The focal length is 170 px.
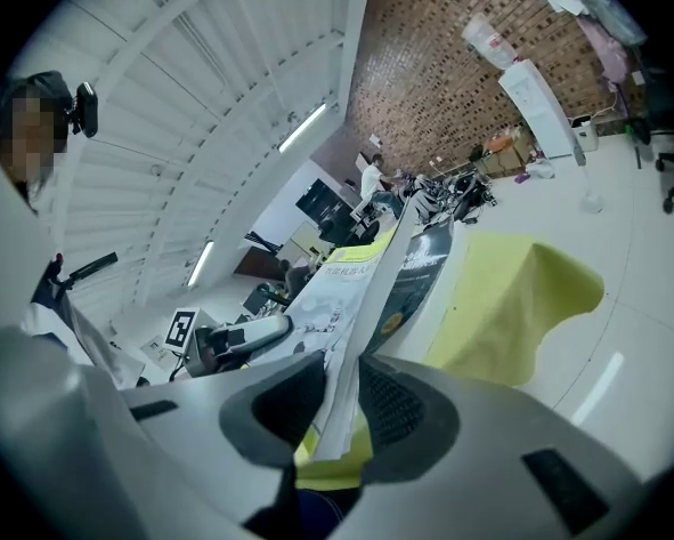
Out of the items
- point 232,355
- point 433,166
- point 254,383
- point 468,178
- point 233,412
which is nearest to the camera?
point 233,412

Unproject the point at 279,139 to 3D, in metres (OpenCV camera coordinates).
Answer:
(-1.193, -2.720, 3.074)

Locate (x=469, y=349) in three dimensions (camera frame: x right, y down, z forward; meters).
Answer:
(0.143, 0.085, 0.146)

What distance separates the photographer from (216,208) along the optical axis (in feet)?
10.130

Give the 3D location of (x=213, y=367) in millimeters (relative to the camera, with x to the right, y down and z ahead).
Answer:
(-151, 116, 167)

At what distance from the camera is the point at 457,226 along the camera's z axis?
263 millimetres

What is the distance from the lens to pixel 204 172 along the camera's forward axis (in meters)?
2.183

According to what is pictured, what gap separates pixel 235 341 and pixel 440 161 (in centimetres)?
362.6

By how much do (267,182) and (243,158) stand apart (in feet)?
4.046

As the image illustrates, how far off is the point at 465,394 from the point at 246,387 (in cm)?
9.8

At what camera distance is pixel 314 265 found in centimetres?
257.6

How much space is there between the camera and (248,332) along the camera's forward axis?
0.606 ft

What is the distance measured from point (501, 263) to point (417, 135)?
345.0cm

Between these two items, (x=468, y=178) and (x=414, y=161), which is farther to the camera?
(x=414, y=161)

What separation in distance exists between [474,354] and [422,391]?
0.148m

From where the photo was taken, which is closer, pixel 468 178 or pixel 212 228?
pixel 468 178

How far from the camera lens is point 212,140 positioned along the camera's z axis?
1.837 m

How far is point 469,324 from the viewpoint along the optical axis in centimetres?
15.9

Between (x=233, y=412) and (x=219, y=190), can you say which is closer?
(x=233, y=412)

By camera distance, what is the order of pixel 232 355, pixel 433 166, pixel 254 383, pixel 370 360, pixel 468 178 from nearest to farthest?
pixel 254 383 → pixel 370 360 → pixel 232 355 → pixel 468 178 → pixel 433 166

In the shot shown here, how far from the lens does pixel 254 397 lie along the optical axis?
5.8 cm

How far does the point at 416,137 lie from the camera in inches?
97.63

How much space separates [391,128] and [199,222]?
4.175 meters
